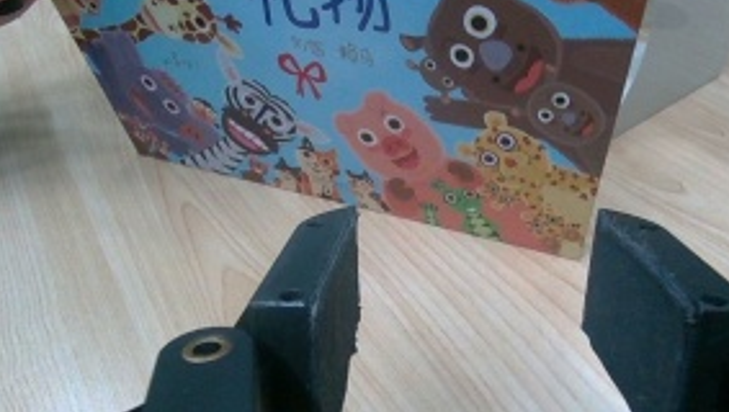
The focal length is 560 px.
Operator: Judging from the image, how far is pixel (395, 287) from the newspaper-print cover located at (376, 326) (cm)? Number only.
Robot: no newspaper-print cover in view
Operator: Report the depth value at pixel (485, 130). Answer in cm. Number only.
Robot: 23.1
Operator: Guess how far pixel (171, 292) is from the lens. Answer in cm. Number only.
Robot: 27.7
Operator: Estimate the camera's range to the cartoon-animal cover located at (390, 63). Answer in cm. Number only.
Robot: 22.8
